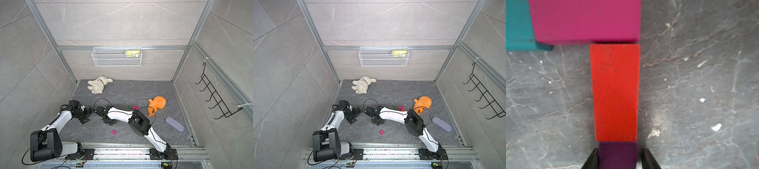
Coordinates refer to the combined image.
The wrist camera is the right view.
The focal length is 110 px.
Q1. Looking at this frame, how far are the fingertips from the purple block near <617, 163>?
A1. 15 millimetres

